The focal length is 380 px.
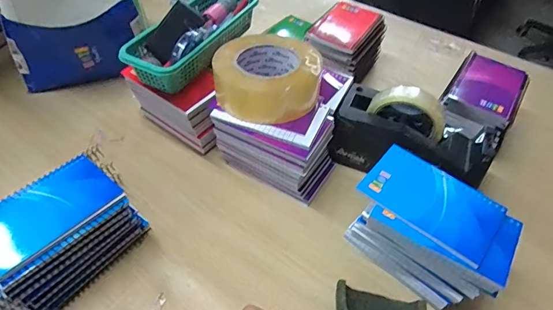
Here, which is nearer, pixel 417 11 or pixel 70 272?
pixel 70 272

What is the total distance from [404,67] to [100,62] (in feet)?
1.78

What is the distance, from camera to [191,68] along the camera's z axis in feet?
1.64

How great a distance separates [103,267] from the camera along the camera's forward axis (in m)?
0.43

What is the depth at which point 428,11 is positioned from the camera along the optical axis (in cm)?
229.9

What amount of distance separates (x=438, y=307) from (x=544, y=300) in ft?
0.45

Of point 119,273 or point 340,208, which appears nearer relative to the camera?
point 119,273

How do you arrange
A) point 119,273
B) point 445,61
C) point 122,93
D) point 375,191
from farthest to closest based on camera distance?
point 445,61, point 122,93, point 119,273, point 375,191

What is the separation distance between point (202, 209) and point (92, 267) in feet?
0.48

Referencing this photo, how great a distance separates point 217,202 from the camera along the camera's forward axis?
0.52 metres

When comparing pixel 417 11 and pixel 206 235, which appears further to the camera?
pixel 417 11

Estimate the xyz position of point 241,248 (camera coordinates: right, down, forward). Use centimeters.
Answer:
(-4.3, 11.5, 47.1)

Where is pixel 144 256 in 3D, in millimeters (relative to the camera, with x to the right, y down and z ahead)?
(-157, 120, 452)

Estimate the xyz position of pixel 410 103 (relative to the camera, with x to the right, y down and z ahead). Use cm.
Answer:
(17.0, -6.6, 48.5)

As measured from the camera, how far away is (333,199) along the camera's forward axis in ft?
1.66

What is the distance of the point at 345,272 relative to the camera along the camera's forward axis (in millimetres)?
449

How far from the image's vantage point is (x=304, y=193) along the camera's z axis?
19.78 inches

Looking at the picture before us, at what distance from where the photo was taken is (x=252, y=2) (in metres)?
0.59

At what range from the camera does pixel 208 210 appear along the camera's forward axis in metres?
0.51

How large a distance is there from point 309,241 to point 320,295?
67mm

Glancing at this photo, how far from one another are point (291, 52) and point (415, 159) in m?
0.21

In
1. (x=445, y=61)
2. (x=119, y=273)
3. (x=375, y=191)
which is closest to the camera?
(x=375, y=191)

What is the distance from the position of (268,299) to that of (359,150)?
231 mm
